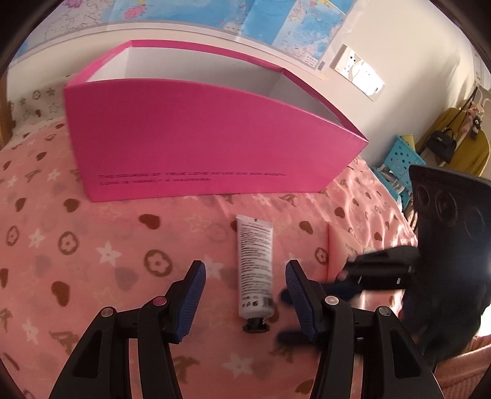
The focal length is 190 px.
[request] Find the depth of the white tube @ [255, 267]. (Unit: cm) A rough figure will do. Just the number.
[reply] 14
